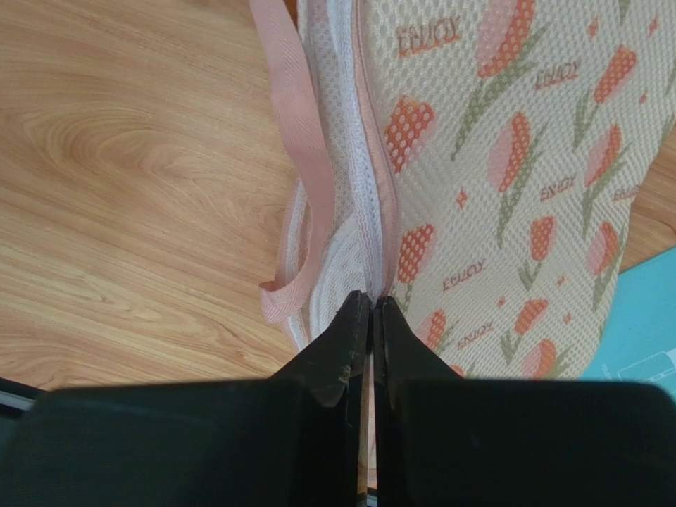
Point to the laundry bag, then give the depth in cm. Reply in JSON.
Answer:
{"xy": [522, 159], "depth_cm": 20.1}

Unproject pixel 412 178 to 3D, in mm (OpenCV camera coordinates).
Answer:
(29, -29, 174)

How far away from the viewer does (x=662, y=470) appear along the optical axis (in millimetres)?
29

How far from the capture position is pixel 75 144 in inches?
10.03

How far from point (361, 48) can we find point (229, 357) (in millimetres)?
215

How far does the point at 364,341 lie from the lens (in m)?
0.104

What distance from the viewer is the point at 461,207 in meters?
0.195

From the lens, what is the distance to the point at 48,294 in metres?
0.288

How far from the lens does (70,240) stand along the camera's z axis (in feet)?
0.900

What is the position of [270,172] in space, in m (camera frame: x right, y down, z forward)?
(-0.037, -0.045, 0.253)

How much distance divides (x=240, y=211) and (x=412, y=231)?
11.6 centimetres

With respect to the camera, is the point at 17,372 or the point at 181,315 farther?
the point at 17,372

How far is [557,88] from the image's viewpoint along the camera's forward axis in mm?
193

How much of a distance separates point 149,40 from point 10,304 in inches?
7.20

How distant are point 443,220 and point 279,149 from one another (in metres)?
0.104

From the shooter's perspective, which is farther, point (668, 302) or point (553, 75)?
point (668, 302)

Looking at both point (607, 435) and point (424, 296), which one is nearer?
point (607, 435)

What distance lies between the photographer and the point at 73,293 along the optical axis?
11.29 inches
